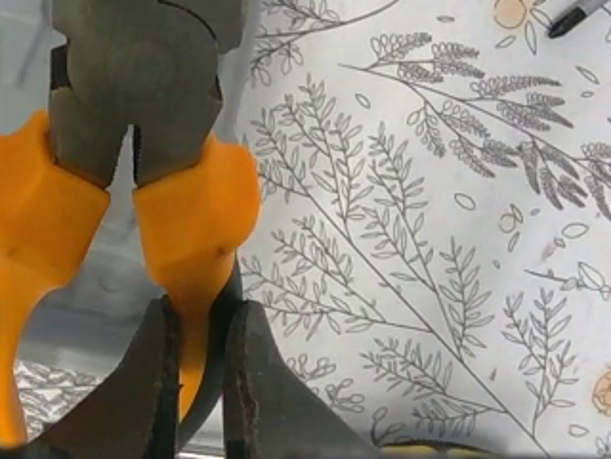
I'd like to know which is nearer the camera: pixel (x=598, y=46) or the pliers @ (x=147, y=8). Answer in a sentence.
Depth-wise, of pixel (x=598, y=46) and the pliers @ (x=147, y=8), the nearer is the pliers @ (x=147, y=8).

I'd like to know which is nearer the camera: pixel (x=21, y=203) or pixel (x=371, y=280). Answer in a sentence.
Depth-wise, of pixel (x=21, y=203) and pixel (x=371, y=280), the nearer is pixel (x=21, y=203).

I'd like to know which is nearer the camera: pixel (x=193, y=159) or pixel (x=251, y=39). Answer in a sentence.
Depth-wise, of pixel (x=193, y=159) and pixel (x=251, y=39), the nearer is pixel (x=193, y=159).

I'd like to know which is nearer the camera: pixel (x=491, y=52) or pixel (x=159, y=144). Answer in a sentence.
Depth-wise, of pixel (x=491, y=52) and pixel (x=159, y=144), the nearer is pixel (x=159, y=144).

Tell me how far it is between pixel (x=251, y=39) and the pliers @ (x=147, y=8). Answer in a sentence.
The Euclidean distance from pixel (x=251, y=39) to the pliers @ (x=147, y=8) measures 12.6 cm.

